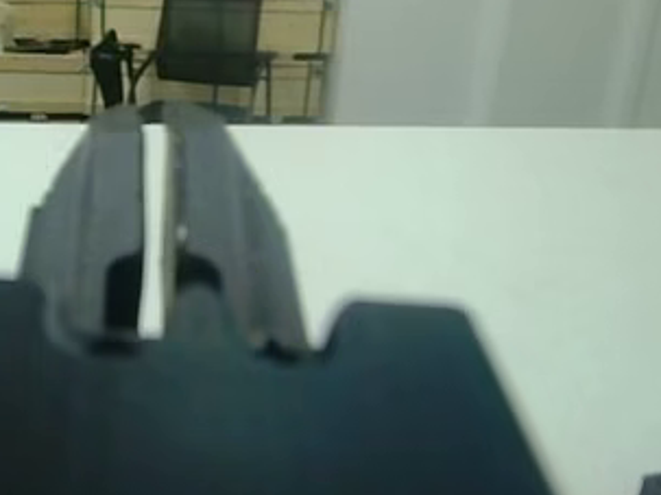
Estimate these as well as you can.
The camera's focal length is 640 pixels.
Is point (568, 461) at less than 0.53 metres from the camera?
Yes.
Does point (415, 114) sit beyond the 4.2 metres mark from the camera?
No.
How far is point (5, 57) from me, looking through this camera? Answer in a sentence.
From the viewpoint of this photo, point (5, 57) is 2.40 metres away.
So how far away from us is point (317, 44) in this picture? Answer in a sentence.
The range from the camera to point (317, 44) is 2.93 metres.
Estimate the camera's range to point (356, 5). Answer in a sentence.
Point (356, 5) has a depth from the camera of 2.83 metres.
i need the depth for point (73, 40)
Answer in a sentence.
The distance from the camera to point (73, 40) comes out to 2.61 metres.
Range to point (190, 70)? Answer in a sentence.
The camera is separated from point (190, 70) by 2.59 metres.
